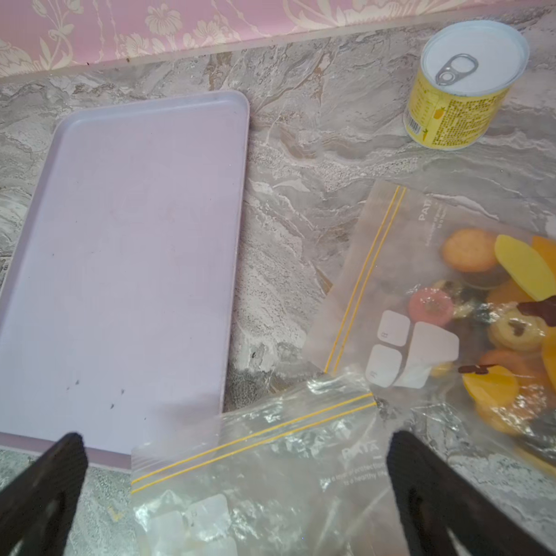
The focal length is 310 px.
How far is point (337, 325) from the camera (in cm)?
24.8
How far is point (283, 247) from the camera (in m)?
0.305
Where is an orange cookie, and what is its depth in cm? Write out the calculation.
Position in the image: (468, 248)
Opposite edges: (468, 228), (469, 272)
Apparent size = sqrt((469 - 468)^2 + (272 - 228)^2) = 44 px
True size: about 3.6 cm
Depth = focal length * true size / apparent size = 310 * 3.6 / 44 = 25.4 cm
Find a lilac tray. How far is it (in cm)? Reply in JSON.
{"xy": [104, 357], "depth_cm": 30.8}
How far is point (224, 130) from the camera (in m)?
0.364
